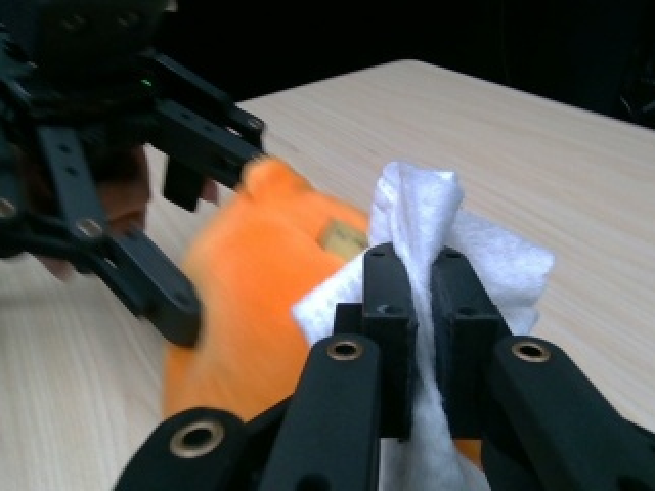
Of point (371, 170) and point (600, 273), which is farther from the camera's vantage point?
point (371, 170)

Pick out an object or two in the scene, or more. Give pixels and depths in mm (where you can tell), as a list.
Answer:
- folded white wipe [424,230]: 96 mm
- small tan label [342,240]

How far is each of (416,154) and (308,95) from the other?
225 mm

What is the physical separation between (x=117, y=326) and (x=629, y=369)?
29.4 centimetres

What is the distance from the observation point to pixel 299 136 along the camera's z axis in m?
0.494

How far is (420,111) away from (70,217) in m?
0.455

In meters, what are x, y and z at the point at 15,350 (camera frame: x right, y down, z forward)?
(-0.181, 0.062, 0.275)

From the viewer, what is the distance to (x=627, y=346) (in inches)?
9.16

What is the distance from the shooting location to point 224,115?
0.207m

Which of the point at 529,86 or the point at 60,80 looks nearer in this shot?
the point at 60,80

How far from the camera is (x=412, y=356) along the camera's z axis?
2.95 inches

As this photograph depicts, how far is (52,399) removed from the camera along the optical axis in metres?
0.244

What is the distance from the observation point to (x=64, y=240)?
0.472ft

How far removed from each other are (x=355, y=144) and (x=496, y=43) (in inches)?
48.00

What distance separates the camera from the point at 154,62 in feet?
0.655

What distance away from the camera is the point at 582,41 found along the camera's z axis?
139.1 centimetres

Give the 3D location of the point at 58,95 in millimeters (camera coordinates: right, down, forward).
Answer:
(-94, -53, 164)

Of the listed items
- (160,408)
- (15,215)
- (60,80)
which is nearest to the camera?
(15,215)
